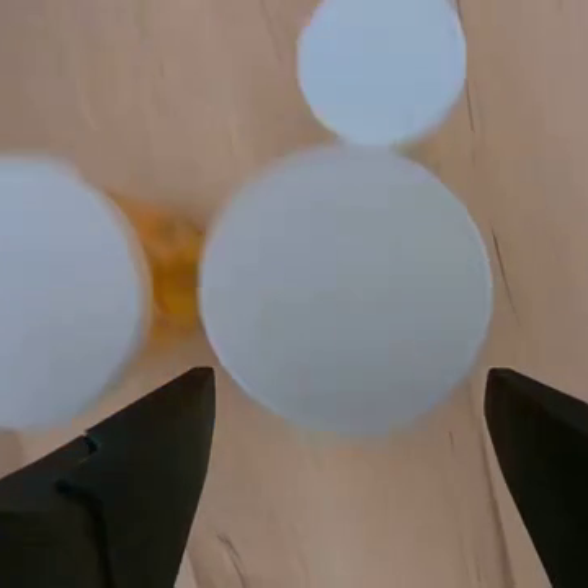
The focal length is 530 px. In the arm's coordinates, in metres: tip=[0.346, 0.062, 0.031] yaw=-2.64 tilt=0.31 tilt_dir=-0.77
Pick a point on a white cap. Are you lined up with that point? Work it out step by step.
White cap: pixel (345, 294)
Spot straight below the gripper: (361, 386)
Error right in the image: about -0.002 m
Error up in the image: about 0.021 m
Image right, in the arm's axes = (cos(yaw), sin(yaw)) = (cos(-2.64), sin(-2.64)) = (-0.877, -0.481)
Image up, in the arm's axes = (-sin(yaw), cos(yaw)) = (0.481, -0.877)
Move = error right * image right + error up * image up = -0.002 * (-0.877, -0.481) + 0.021 * (0.481, -0.877) = (0.012, -0.017) m
Target = tip + move = (0.346, 0.062) + (0.012, -0.017) = (0.358, 0.045) m
Distance to move = sqrt(0.012^2 + (-0.017)^2) = 0.021 m
Lined up (within 0.02 m)? 0.021 >= 0.02, so no
